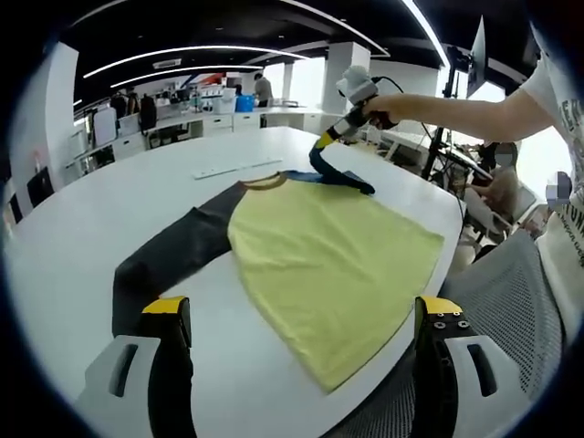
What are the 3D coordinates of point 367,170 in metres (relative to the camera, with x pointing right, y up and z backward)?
(0.238, 0.168, -0.645)

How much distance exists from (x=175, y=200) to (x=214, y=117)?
2.12m

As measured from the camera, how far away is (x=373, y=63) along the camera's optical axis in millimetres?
3710

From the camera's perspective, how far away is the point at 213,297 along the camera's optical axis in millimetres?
209

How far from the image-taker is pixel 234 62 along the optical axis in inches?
196.09

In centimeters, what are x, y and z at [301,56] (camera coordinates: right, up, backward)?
(3.9, 497.9, -443.1)

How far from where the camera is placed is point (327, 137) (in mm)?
383

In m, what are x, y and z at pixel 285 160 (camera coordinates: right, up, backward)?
(-0.052, 0.196, -0.639)

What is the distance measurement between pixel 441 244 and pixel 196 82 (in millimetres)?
7101

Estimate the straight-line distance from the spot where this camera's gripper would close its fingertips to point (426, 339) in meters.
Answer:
0.09

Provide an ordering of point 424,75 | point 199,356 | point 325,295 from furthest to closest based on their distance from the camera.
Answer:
point 424,75
point 325,295
point 199,356

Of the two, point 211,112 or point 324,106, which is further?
point 324,106

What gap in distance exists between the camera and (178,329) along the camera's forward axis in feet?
0.21

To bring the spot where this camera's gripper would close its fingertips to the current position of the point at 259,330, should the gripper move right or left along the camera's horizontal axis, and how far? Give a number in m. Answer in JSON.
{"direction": "left", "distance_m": 0.042}

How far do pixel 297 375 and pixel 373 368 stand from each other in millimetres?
81

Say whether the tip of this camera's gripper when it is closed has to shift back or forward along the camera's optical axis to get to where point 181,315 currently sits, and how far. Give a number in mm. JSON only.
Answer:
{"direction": "back", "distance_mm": 46}

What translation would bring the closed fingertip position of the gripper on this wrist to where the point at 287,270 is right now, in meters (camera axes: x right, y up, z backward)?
(-0.014, -0.022, -0.133)

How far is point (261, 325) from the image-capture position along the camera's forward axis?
190 mm

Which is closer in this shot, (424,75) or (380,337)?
(380,337)

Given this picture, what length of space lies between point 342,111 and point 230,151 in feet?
13.22

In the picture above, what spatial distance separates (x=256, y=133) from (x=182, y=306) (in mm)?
1070

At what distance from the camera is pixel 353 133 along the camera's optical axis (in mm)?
362

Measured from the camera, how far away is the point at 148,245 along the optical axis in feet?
0.84

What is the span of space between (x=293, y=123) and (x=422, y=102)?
10.404 ft

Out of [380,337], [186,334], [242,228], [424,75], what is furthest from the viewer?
[424,75]

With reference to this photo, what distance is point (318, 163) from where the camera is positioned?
1.455 ft
